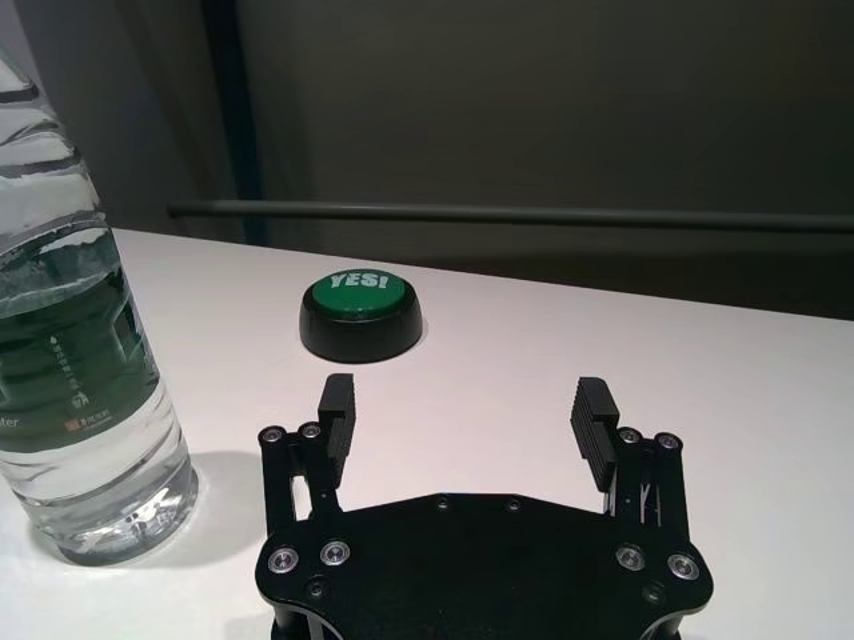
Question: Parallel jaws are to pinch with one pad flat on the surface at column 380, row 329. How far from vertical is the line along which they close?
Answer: Around 82°.

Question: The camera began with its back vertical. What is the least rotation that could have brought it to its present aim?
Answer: Around 30°.

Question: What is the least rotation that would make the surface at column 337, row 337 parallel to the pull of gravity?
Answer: Around 9°.

